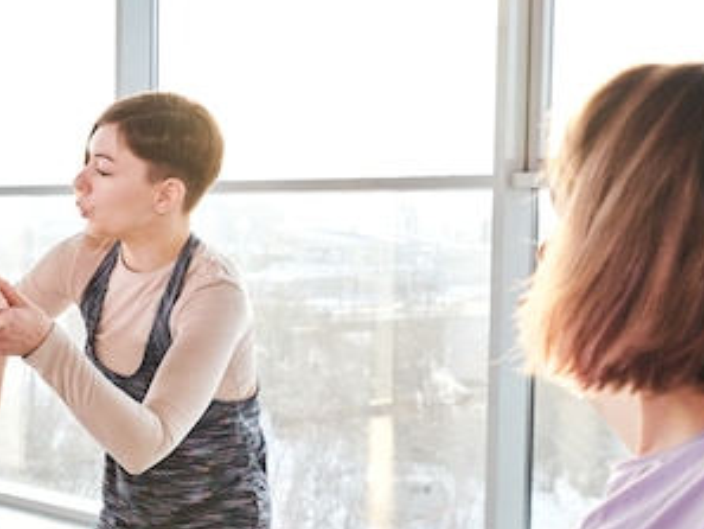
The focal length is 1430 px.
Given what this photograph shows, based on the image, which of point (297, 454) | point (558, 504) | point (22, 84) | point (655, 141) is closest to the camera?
point (655, 141)

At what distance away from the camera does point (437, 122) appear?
5.35m

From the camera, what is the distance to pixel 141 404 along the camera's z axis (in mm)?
2211

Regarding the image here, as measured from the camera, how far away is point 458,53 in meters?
5.27

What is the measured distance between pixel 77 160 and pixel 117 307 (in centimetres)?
450

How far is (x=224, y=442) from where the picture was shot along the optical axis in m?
2.39

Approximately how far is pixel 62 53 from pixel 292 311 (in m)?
1.91

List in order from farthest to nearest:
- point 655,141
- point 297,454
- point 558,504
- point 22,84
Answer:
point 22,84
point 297,454
point 558,504
point 655,141

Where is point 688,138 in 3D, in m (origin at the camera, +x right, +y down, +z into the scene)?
(0.23, -0.08, 0.99)

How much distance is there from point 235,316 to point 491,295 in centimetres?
278

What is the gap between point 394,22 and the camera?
5484 millimetres

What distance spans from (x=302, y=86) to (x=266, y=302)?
91cm

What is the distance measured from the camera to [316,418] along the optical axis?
5778mm

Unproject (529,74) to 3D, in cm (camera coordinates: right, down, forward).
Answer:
(60, -65, 498)

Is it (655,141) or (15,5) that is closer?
(655,141)

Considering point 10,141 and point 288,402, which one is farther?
point 10,141

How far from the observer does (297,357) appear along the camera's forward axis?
5862 mm

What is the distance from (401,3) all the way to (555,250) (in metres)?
4.51

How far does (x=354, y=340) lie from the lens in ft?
18.4

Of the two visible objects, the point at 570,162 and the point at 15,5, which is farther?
the point at 15,5

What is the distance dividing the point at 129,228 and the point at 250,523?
547 millimetres

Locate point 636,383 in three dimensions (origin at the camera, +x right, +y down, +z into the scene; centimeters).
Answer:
(20, 8, 102)

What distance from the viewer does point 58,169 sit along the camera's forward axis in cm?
688
